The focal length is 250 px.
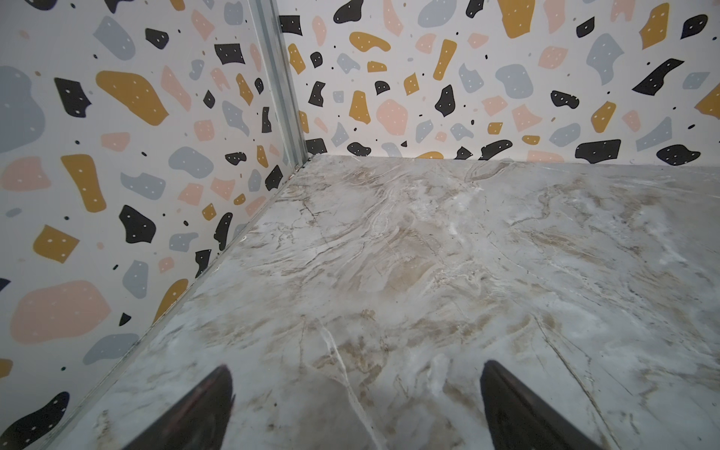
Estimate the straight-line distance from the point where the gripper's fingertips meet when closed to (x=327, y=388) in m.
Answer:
0.107

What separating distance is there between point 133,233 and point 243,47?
0.296m

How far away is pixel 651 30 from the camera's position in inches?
12.42

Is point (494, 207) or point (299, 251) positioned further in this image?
point (494, 207)

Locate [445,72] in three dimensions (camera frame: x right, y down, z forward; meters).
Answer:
(0.142, -0.241, 0.395)

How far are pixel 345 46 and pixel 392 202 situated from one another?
0.851ft

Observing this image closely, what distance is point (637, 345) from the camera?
0.609 feet

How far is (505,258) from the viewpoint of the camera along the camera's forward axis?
259mm

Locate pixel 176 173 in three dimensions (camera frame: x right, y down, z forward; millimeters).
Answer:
(-219, -73, 309)

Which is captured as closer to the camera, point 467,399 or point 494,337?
point 467,399

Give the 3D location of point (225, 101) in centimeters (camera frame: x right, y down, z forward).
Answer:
(-18.7, -18.4, 36.7)

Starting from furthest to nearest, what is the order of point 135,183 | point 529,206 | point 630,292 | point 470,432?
1. point 529,206
2. point 135,183
3. point 630,292
4. point 470,432

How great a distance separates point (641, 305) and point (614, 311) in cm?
2.4

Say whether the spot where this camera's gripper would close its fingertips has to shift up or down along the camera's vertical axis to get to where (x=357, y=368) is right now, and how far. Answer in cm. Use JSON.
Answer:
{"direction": "down", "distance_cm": 4.3}

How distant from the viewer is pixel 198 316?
244mm

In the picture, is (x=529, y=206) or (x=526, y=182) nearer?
(x=529, y=206)

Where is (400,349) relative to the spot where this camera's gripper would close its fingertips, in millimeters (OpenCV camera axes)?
(37, 32, 107)

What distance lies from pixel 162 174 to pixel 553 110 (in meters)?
0.550

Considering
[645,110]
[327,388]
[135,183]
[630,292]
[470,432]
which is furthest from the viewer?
[645,110]

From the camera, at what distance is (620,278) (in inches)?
9.05

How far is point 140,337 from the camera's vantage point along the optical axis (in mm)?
287

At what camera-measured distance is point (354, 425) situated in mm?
167

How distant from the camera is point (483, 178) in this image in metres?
0.378

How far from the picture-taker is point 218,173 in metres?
0.368

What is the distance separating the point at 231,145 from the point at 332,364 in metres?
0.337

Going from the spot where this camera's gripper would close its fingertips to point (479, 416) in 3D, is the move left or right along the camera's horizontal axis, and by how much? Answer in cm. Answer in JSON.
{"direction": "right", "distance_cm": 8.2}

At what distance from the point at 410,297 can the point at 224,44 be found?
0.401 meters
